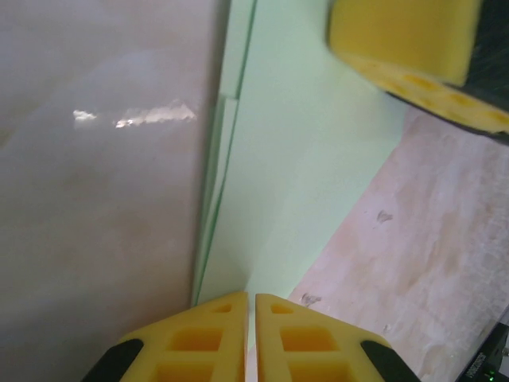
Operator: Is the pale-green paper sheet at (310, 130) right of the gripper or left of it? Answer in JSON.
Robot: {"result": "right"}
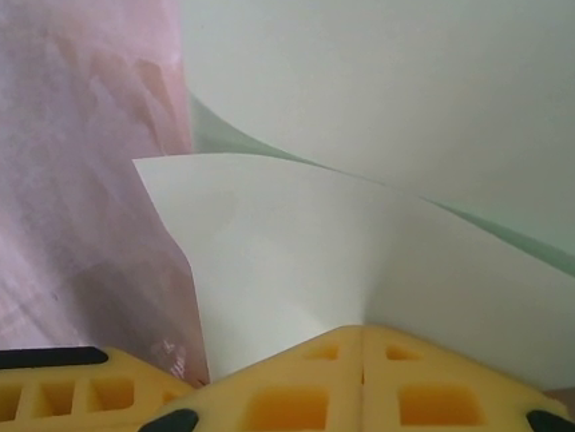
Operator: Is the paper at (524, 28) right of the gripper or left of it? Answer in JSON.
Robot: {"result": "right"}
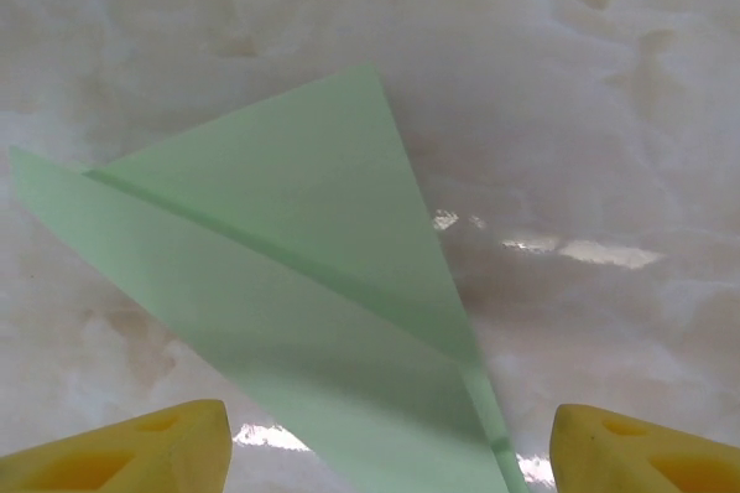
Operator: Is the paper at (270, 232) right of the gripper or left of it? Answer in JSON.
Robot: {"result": "left"}
